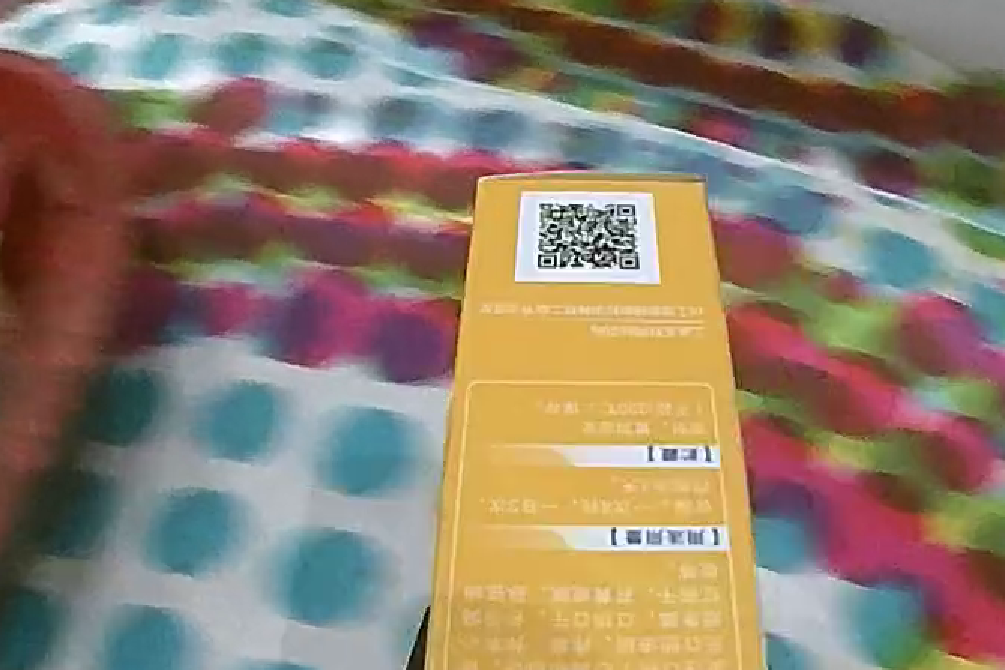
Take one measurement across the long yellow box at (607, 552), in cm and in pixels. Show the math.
Physical span ≈ 2.9 cm
Edge pixels: (437, 552), (751, 552)
Apparent span = 751 − 437 = 314 px
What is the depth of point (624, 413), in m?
0.093
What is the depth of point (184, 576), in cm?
18.9
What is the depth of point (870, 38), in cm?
31.2
